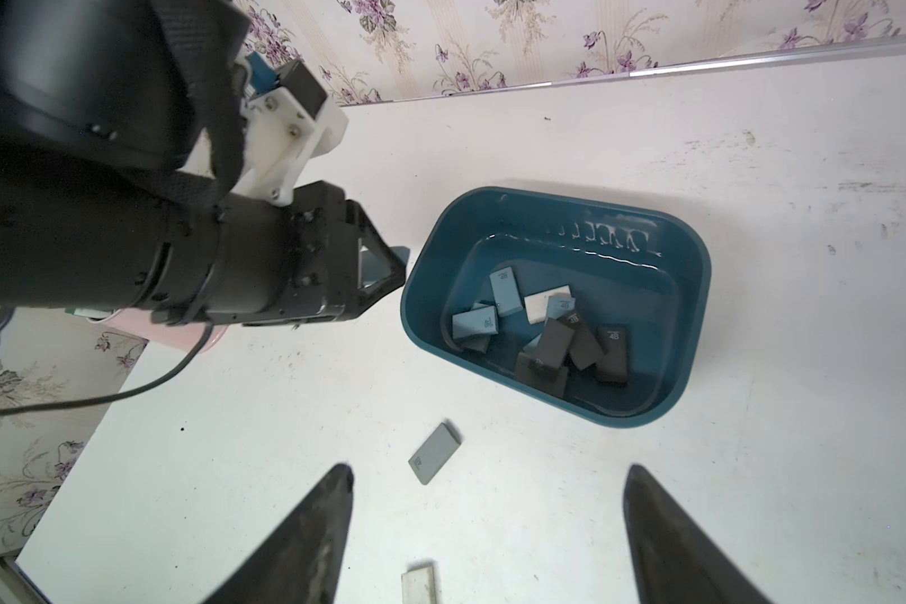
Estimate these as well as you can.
Along the horizontal axis, is the gripper to the left of the grey eraser @ <437, 449>?
No
Is 300 mm of forward travel enough to carry the fingertips beyond the point where they line up with the black eraser @ <557, 334>?
Yes
Judging by the image, which way, down or up, should the dark eraser @ <587, 353> go to reach the grey eraser @ <437, 449>?
down
In the picture, would the dark eraser @ <587, 353> be moved right or left to get to the grey eraser @ <437, 449>?
left
